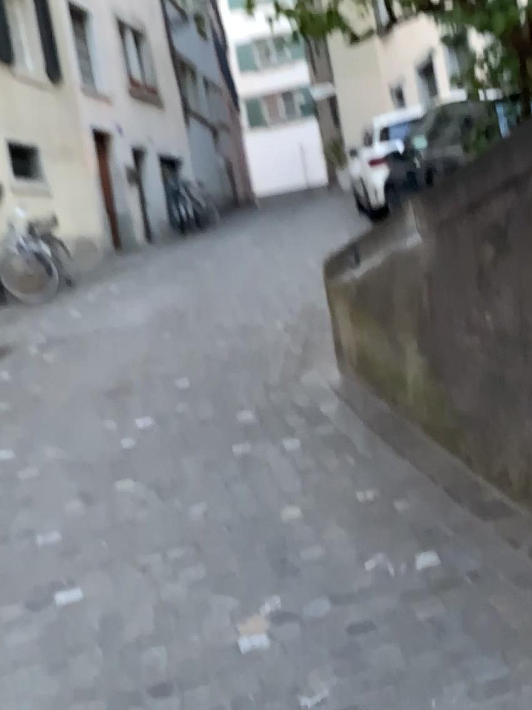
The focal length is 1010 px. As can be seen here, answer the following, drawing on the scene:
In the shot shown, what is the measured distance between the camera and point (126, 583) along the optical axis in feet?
11.6

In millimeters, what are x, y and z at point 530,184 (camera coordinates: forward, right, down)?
(3215, 841, -544)

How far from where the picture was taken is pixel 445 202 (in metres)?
4.06

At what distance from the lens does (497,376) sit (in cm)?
367

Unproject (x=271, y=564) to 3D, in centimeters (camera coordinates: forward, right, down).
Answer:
(349, 2, 70)

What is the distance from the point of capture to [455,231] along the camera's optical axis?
3921 millimetres

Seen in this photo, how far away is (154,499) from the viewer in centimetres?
430

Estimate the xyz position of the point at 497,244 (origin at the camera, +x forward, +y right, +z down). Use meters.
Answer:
(3.53, 0.80, -0.38)

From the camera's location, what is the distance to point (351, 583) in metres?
3.24

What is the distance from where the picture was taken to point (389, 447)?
14.3ft

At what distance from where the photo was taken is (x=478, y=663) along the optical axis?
2707 millimetres

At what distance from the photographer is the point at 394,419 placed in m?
4.63
